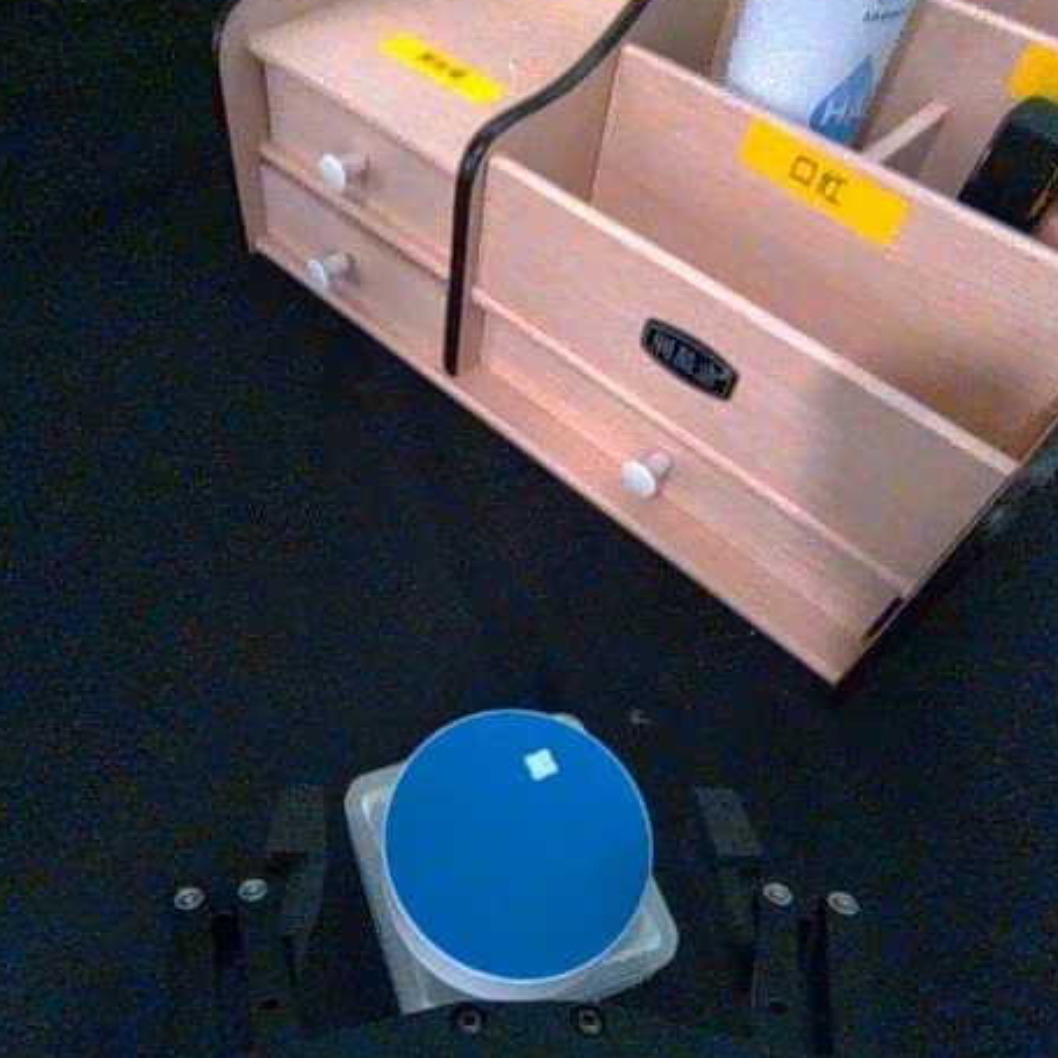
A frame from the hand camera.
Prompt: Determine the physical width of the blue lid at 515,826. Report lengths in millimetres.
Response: 52 millimetres

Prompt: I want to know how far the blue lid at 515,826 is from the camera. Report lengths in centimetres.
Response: 18.1 centimetres

